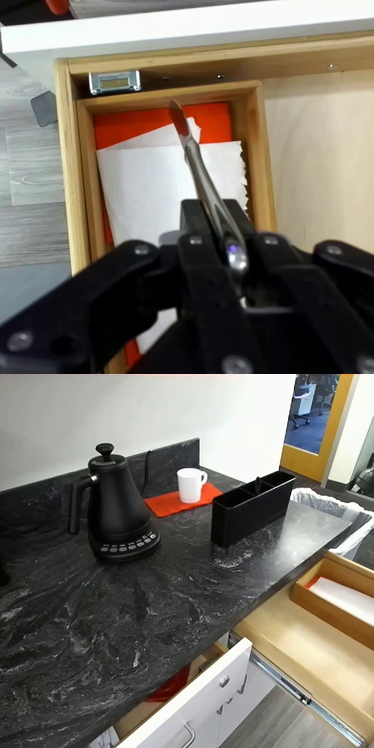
Query: Would pixel (193, 216) be more than 9 inches from the camera in this shot?
Result: no
Query: What's the z-distance of pixel (367, 132) from the camera? Use a full sentence.
Result: Pixel (367, 132) is at a depth of 15.7 inches.
Query: Any idea how far pixel (317, 157) is from pixel (7, 90)? Use a full sentence.
Result: The straight-line distance between pixel (317, 157) and pixel (7, 90) is 39.1 inches.
Query: Camera-wise, pixel (7, 90) or pixel (58, 299), which is closer? Use a full sentence.
Result: Depth-wise, of pixel (7, 90) and pixel (58, 299), the nearer is pixel (58, 299).
Query: Say the depth of pixel (338, 93). Use a full sentence.
Result: The distance from the camera to pixel (338, 93) comes out to 15.5 inches.
Query: How far from the camera would you say pixel (317, 157) is? Use a full sentence.
Result: Pixel (317, 157) lies at roughly 15.6 inches from the camera.
Query: How far does the camera sit from pixel (308, 158)? Use a full sentence.
Result: The distance from the camera to pixel (308, 158) comes out to 15.6 inches.
